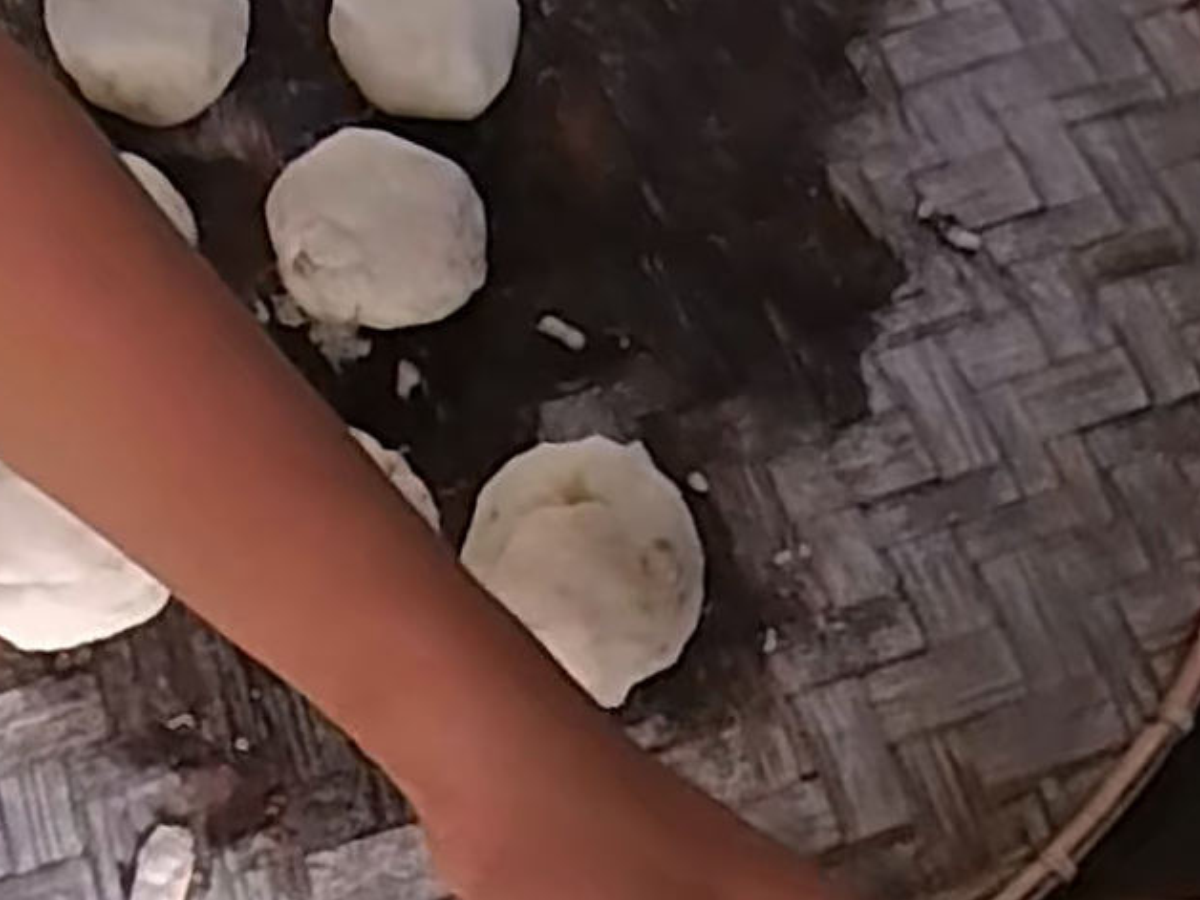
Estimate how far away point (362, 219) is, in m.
0.522
